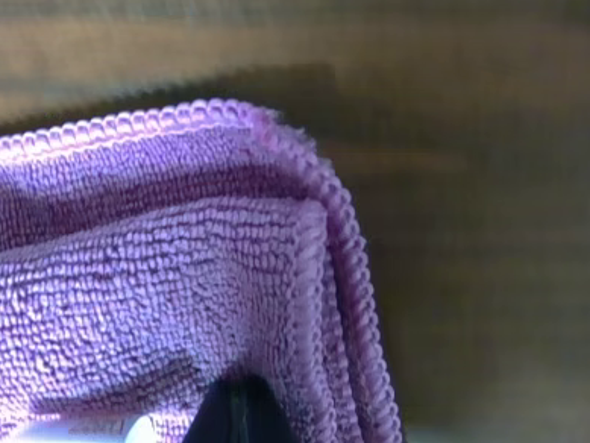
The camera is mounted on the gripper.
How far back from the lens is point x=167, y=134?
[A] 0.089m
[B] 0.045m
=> [A] 0.089m
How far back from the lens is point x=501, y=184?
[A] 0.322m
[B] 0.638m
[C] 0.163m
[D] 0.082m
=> [D] 0.082m
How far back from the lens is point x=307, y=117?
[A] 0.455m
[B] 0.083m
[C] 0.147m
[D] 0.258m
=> [B] 0.083m
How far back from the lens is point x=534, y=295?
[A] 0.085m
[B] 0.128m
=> [A] 0.085m
